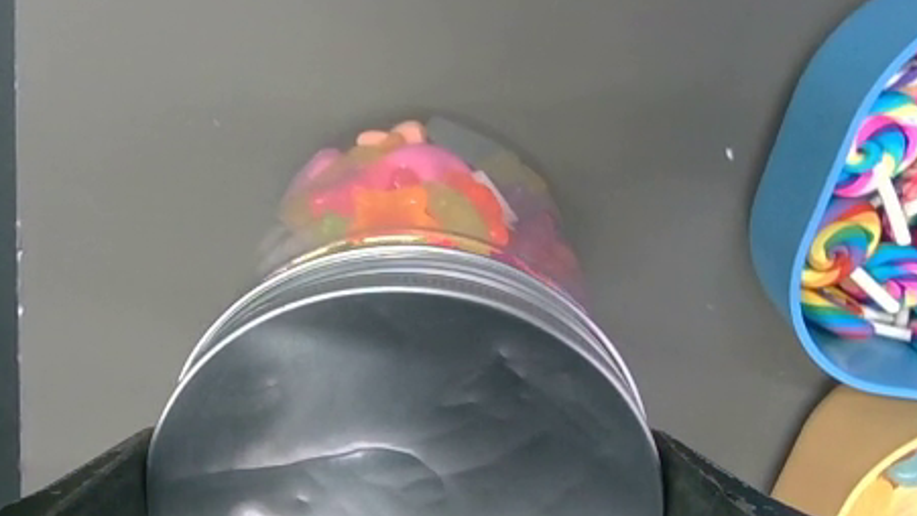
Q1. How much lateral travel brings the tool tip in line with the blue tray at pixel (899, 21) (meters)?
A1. 0.108 m right

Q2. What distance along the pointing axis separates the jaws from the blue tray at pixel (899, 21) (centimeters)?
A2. 8.5 cm

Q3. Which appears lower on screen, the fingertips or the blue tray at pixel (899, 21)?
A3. the fingertips

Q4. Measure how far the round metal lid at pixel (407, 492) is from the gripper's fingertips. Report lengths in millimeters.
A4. 29 mm

